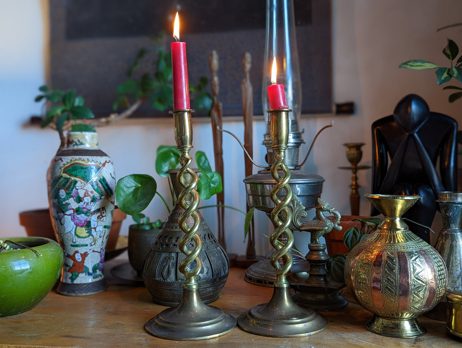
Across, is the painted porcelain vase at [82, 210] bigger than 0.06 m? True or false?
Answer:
True.
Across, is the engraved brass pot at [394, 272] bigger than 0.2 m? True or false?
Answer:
False.
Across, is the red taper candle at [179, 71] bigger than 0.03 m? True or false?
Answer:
False.
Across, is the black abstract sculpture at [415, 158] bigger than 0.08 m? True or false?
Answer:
True.
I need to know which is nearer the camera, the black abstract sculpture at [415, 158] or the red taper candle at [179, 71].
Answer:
The red taper candle.
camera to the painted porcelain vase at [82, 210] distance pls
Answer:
1.035 m.
